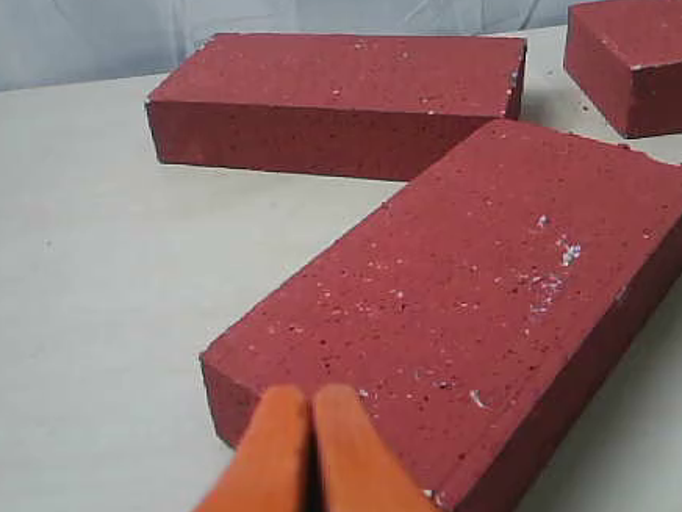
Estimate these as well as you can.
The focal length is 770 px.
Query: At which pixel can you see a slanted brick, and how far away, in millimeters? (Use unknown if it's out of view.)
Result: 477,309, 313 millimetres
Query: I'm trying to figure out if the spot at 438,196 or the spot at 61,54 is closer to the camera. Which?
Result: It's the spot at 438,196.
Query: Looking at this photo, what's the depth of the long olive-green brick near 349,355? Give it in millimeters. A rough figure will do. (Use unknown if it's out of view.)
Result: unknown
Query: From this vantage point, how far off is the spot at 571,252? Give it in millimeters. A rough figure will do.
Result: 338 millimetres from the camera.
